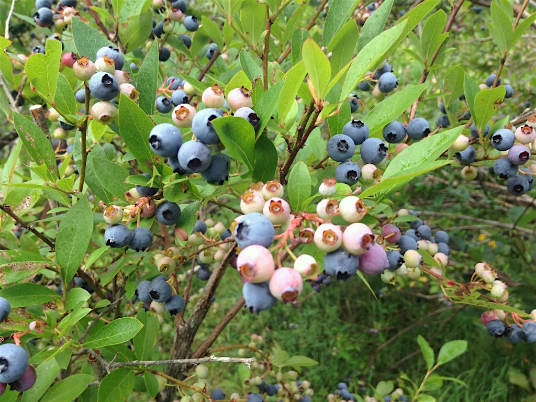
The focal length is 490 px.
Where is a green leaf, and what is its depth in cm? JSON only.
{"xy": [74, 238], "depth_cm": 24.9}
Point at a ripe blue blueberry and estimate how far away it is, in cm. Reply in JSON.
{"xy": [254, 231], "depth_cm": 16.6}
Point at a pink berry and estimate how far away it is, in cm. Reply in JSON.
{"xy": [255, 264], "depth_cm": 16.0}
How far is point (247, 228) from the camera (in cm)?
16.7
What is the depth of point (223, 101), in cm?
21.5
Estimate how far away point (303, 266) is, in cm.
17.1
